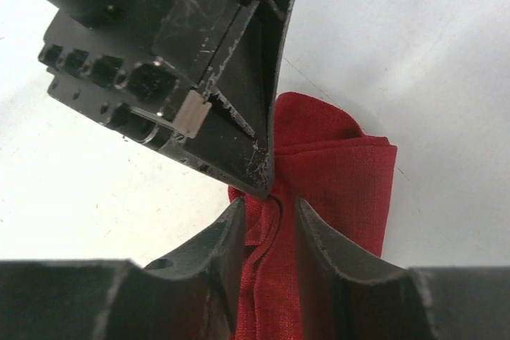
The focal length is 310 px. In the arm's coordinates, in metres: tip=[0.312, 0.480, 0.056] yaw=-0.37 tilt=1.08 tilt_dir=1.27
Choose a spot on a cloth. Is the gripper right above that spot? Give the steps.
Cloth: pixel (335, 162)
Going straight down, the gripper lands at: (277, 209)
Offset right in the image ~ 0.035 m
Offset up in the image ~ 0.025 m
Image right, in the arm's axes = (cos(yaw), sin(yaw)) = (cos(-0.37), sin(-0.37)) = (0.932, -0.362)
Image up, in the arm's axes = (-sin(yaw), cos(yaw)) = (0.362, 0.932)
Move = offset right * image right + offset up * image up = 0.035 * (0.932, -0.362) + 0.025 * (0.362, 0.932) = (0.042, 0.011) m
Goal = tip + move = (0.312, 0.480) + (0.042, 0.011) = (0.354, 0.491) m
Distance to move = sqrt(0.042**2 + 0.011**2) = 0.043 m
Lined up (within 0.02 m)? 0.043 >= 0.02, so no
